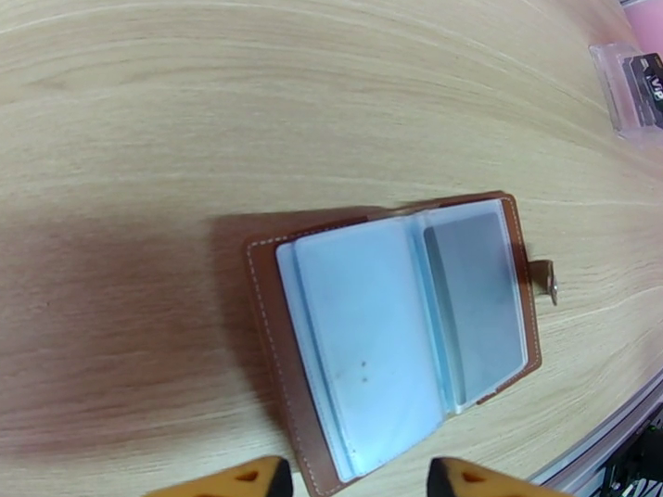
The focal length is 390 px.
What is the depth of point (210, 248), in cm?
13.7
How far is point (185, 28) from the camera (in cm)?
12.8
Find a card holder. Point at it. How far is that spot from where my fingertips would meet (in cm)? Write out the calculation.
Where the fingertips would meet: pixel (364, 472), depth ≈ 9.0 cm
Card holder: pixel (384, 338), depth ≈ 15.5 cm
Ahead = object depth − fingertip depth = 15.5 − 9.0 = 6.5 cm
Right of the fingertips ≈ 0.9 cm
Down from the fingertips ≈ -2.5 cm
Total distance = √(ahead² + right² + down²) = √(6.5² + 0.9² + (-2.5)²) = 7.0 cm
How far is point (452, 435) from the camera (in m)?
0.189
